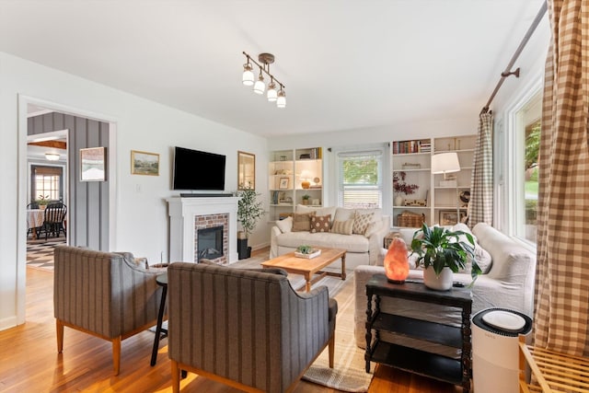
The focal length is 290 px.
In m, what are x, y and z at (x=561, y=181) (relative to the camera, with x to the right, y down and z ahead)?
(1.15, -0.06, 1.23)

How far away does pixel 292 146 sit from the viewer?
6.29 m

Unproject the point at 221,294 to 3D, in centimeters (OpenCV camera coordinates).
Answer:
(-36, 48, 140)

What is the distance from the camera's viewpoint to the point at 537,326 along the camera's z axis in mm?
1322

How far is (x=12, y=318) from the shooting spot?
2.58 metres

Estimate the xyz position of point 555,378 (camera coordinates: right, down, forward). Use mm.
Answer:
(941, 657, 1035)

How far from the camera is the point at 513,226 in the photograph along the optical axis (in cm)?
296

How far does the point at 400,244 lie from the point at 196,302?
1285 mm

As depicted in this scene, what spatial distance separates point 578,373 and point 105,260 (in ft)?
7.87

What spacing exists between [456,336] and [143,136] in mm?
3969

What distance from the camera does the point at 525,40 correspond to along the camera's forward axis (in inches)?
84.1

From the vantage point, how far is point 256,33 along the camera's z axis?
7.33 feet

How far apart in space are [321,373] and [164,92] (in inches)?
136

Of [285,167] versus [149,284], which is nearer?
[149,284]

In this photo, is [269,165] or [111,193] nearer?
[111,193]

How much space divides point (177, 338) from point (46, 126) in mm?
5029

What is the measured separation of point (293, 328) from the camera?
1.38 meters

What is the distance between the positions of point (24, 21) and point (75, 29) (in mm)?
306

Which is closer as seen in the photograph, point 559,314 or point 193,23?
point 559,314

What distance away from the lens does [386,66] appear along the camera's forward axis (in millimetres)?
2828

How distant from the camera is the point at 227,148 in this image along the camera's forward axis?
5.31m

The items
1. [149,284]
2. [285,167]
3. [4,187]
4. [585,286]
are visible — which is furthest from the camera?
[285,167]

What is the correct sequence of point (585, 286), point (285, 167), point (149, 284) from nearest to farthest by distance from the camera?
point (585, 286) < point (149, 284) < point (285, 167)
